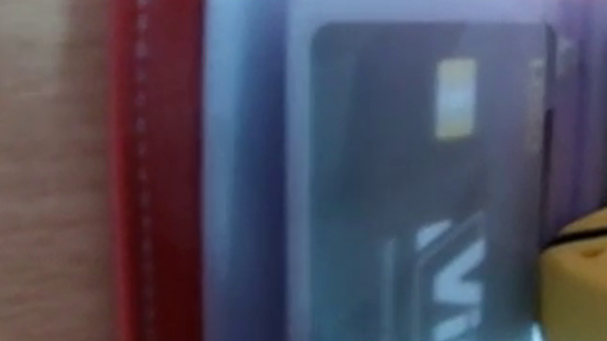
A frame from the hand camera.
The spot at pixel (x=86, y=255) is 0.0 inches above the table.
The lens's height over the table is 3.8 inches.
